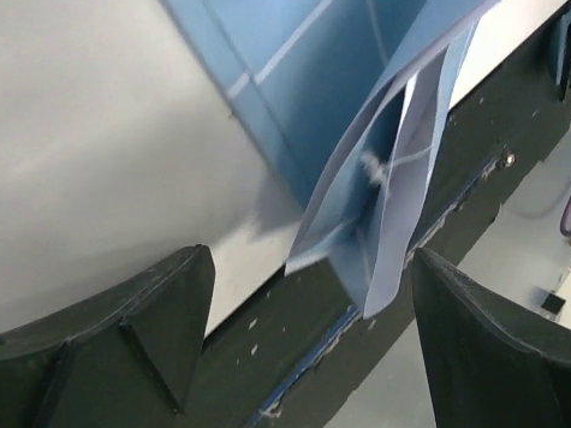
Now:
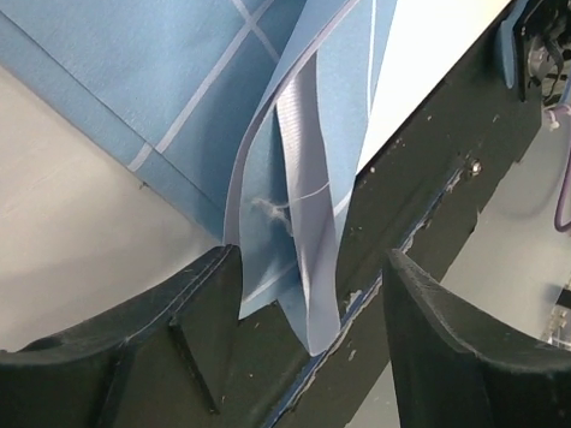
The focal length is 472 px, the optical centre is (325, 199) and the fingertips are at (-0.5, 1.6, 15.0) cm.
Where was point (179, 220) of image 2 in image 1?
[256, 166]
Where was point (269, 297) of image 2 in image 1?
[321, 254]
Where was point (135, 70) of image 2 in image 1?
out of view
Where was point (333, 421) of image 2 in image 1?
[343, 386]
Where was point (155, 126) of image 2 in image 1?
[257, 55]
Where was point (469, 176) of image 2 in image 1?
[502, 166]
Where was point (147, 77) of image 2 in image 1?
[258, 2]
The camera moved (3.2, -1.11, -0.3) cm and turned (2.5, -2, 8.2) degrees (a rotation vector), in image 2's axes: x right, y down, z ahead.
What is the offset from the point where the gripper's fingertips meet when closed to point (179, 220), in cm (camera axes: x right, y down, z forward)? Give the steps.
Same point in image 1: (256, 166)
Lens distortion: small
Corrected for the turn = (256, 166) rotated by (-2.5, 2, -8.2) degrees = (270, 196)
Parallax in x = 270 - 179 = 91 px
Pixels from centre = 270 - 325 = -55 px
Depth = (focal length * move right - pixels from centre * move ahead) / parallax = (472 * 3.2 - (-55) * (-0.3)) / 91 = (1510.4 - 16.5) / 91 = 1493.9 / 91 = 16.4 cm
Right of the camera = (x - centre x) * depth / focal length = (179 - 325) * 16.4 / 472 = -5.1 cm
Down from the camera = (y - centre y) * depth / focal length = (220 - 199) * 16.4 / 472 = 0.7 cm
Offset = (right, down, depth) - fingertips = (-5.1, 0.7, 16.4) - (-0.5, 1.6, 15.0) = (-4.6, -0.9, 1.4) cm
Between the fingers? no
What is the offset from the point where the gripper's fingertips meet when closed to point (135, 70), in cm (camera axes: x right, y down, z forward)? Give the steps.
Same point in image 1: out of view, so can't triangulate
Estimated depth ~ 13.9 cm
Right of the camera = (x - centre x) * depth / focal length = (135 - 325) * 13.9 / 472 = -5.6 cm
Down from the camera = (y - centre y) * depth / focal length = (70 - 199) * 13.9 / 472 = -3.8 cm
Offset = (right, down, depth) - fingertips = (-5.6, -3.8, 13.9) - (-0.5, 1.6, 15.0) = (-5.1, -5.4, -1.1) cm
Between the fingers? no
